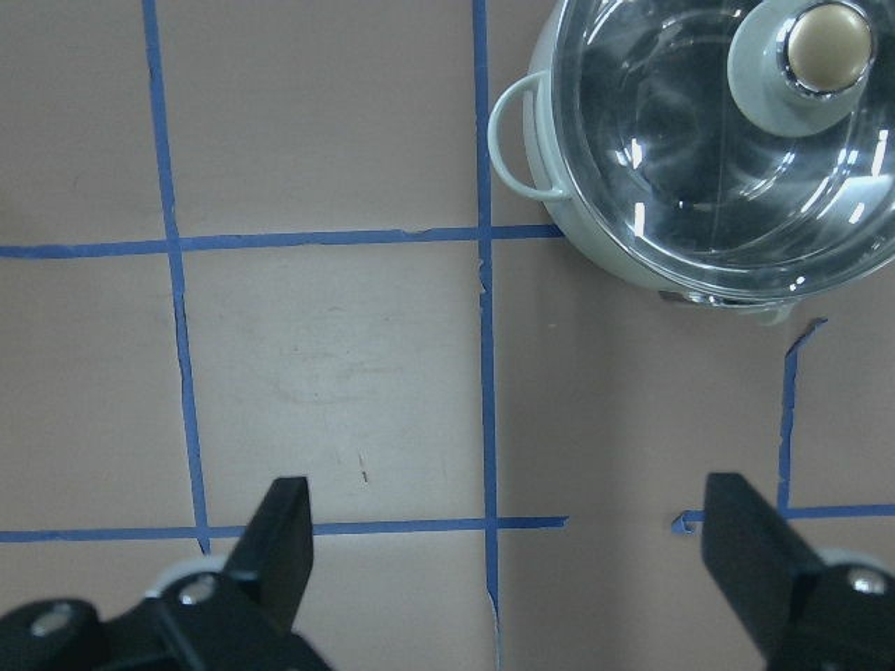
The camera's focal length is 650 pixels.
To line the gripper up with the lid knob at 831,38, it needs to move 6 inches to the right.
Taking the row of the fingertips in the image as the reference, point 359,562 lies below it.
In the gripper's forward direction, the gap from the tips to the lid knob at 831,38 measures 7 inches.
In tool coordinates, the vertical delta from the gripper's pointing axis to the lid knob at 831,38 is 6 inches up.
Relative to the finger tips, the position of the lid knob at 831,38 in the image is higher.
